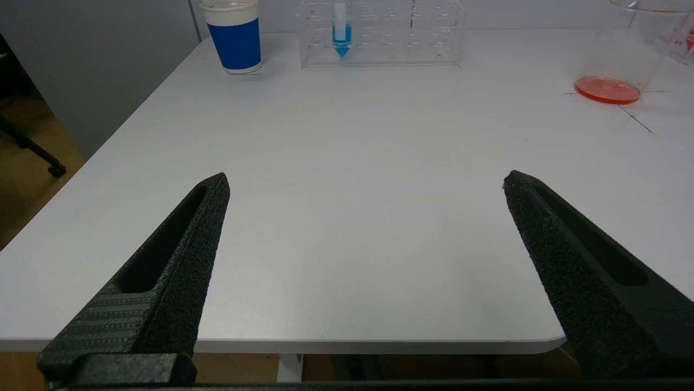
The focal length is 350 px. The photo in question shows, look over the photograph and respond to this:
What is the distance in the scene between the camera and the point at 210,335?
214 mm

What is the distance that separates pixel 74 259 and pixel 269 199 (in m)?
0.15

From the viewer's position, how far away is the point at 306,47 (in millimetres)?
528

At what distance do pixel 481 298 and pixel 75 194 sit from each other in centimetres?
35.4

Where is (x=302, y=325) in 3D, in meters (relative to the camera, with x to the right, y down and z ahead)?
(-0.026, 0.082, 0.217)

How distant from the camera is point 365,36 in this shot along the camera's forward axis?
0.55m

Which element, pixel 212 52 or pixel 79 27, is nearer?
pixel 212 52

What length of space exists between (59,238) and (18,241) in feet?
0.10

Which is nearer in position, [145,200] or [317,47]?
[145,200]

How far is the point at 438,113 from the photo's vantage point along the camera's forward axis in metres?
0.41

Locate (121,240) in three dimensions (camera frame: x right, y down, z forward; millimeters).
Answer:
(-176, 38, 275)

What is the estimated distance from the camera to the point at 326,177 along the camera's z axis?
326 mm

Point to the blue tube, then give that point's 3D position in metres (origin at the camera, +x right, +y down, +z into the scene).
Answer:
(340, 32), at (-0.005, -0.234, 0.511)

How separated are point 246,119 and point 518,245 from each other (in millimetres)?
314

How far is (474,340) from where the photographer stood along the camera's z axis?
205 mm

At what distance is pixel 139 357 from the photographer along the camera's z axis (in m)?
0.06

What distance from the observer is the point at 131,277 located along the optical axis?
7.9cm

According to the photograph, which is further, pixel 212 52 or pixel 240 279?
pixel 212 52
